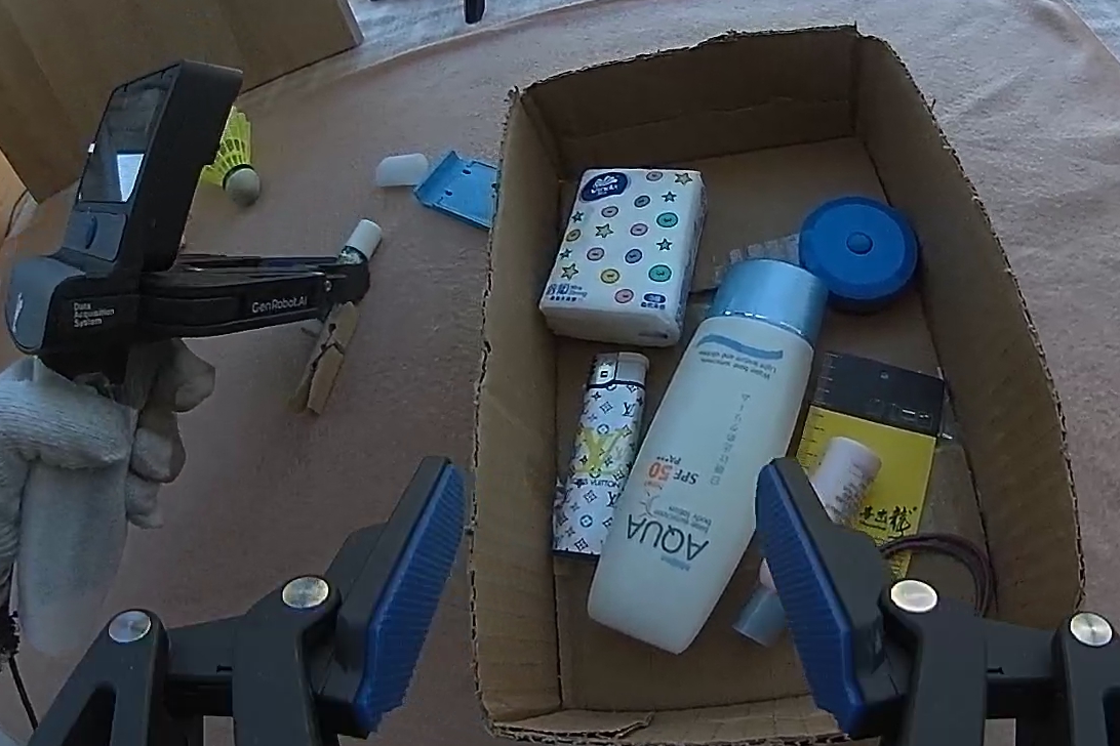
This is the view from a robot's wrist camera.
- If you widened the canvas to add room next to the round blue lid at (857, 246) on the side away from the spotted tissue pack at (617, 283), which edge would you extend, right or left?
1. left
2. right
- 2. right
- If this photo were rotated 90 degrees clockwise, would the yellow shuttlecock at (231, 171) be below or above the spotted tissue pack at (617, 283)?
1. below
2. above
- 2. above
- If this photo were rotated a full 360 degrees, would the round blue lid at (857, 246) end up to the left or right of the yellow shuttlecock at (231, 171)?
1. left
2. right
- 2. right
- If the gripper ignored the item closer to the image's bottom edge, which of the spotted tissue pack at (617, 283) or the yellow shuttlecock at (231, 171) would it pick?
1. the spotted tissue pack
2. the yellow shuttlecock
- 2. the yellow shuttlecock
